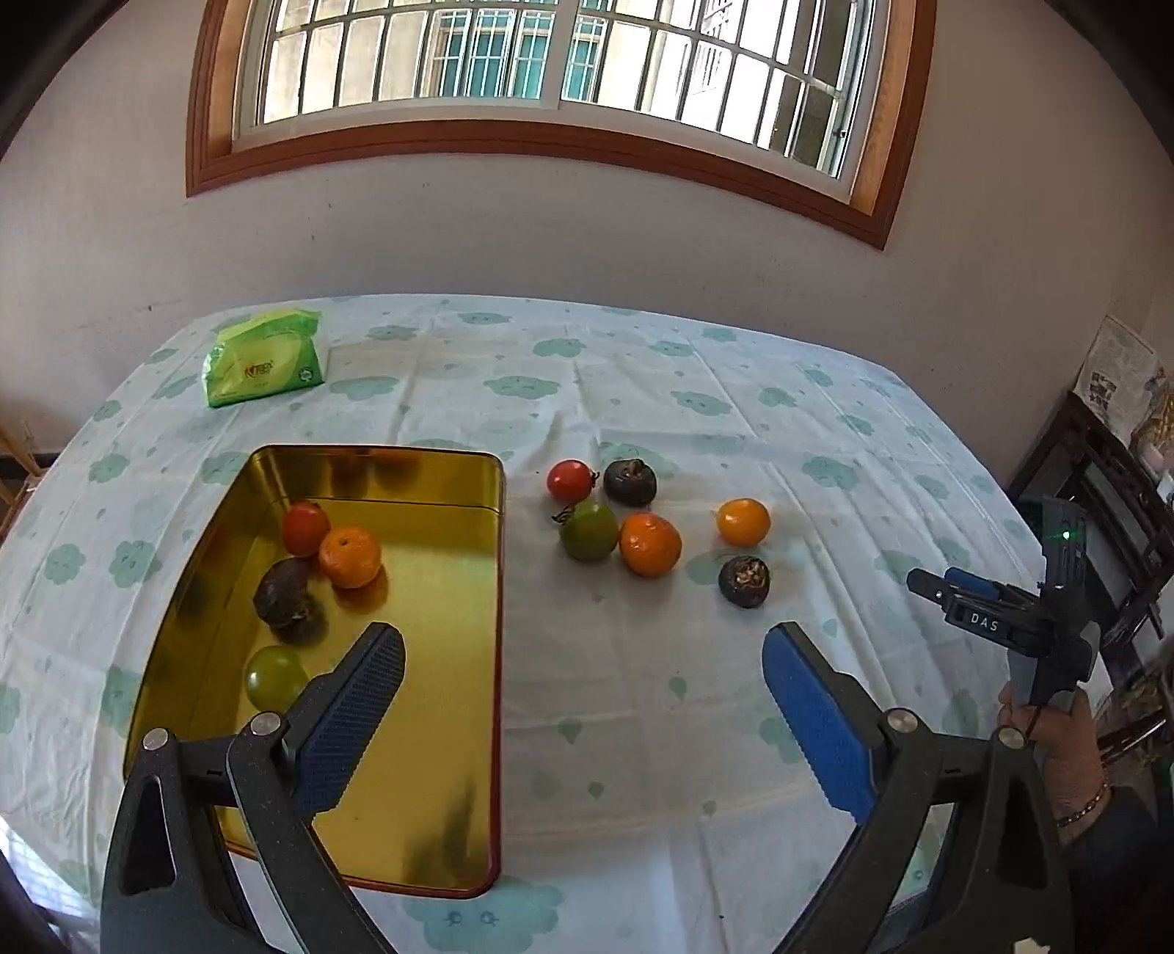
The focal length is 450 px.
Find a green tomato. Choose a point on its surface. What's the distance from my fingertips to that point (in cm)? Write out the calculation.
Where the fingertips would meet: pixel (583, 616), depth ≈ 13.1 cm
Green tomato: pixel (588, 530), depth ≈ 27.1 cm
Ahead = object depth - fingertip depth = 27.1 - 13.1 = 14.0 cm
Right of the fingertips ≈ 0.3 cm
Down from the fingertips ≈ -1.6 cm
Total distance = √(ahead² + right² + down²) = √(14.0² + 0.3² + (-1.6)²) = 14.1 cm
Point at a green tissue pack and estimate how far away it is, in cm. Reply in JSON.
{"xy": [264, 366], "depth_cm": 34.5}
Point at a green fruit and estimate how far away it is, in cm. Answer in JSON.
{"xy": [274, 674], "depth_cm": 16.3}
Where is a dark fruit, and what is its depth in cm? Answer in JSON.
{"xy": [744, 580], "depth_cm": 26.8}
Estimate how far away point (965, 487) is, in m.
0.46
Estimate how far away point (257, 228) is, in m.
0.60
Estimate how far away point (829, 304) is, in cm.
85.8
